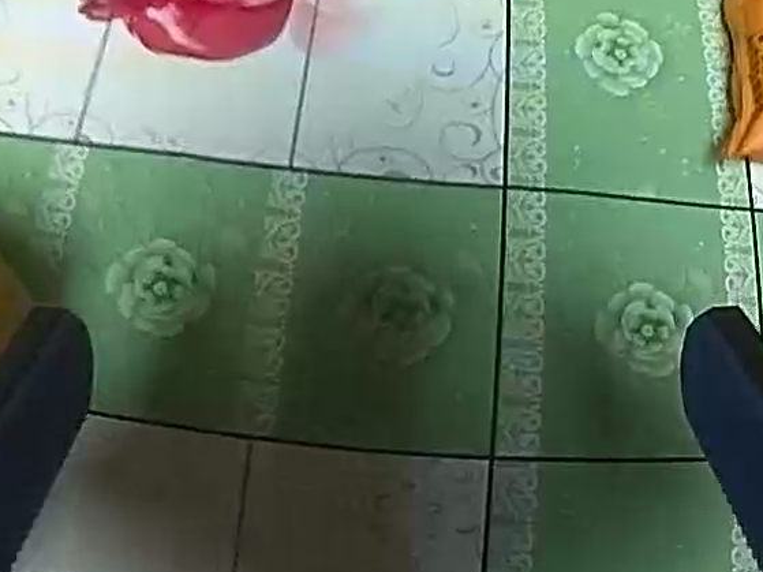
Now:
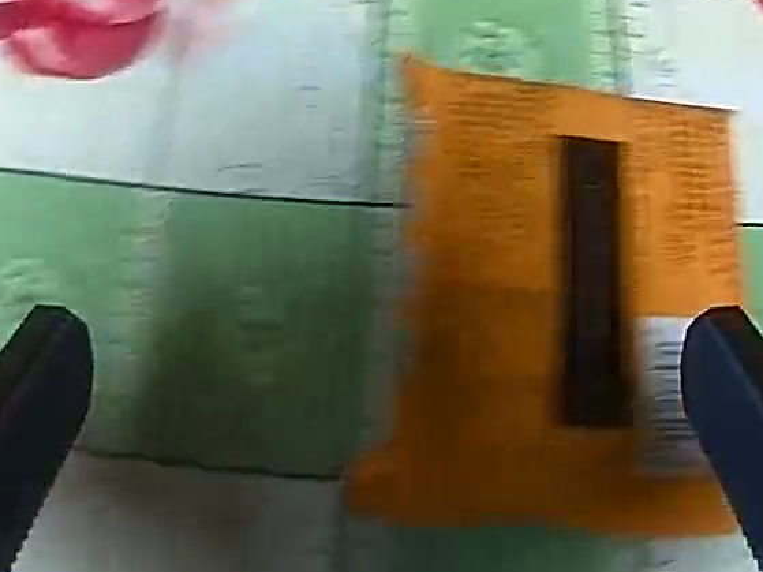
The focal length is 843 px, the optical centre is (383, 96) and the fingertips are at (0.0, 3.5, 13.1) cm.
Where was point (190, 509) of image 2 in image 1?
[336, 492]
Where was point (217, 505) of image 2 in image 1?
[363, 487]
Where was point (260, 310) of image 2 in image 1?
[401, 292]
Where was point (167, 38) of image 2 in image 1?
[298, 22]
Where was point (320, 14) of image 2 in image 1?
[450, 2]
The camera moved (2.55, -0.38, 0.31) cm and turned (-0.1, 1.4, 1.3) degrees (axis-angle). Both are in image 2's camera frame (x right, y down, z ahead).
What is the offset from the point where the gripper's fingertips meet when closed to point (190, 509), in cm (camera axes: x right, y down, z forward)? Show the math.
Match in image 1: (336, 492)
Lens distortion: too large to triangulate
Depth ~ 14.1 cm
Right of the camera ~ -3.6 cm
Down from the camera ~ 7.7 cm
Offset = (right, down, depth) - fingertips = (-3.6, 7.7, 14.1) - (0.0, 3.5, 13.1) = (-3.6, 4.2, 1.0) cm
Between the fingers? no
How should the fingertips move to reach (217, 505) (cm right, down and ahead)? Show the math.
Match in image 1: (363, 487)
Lens distortion: too large to triangulate
Depth ~ 14.1 cm
Right of the camera ~ -3.1 cm
Down from the camera ~ 7.6 cm
Offset = (right, down, depth) - fingertips = (-3.1, 7.6, 14.1) - (0.0, 3.5, 13.1) = (-3.1, 4.1, 1.0) cm
Between the fingers? no
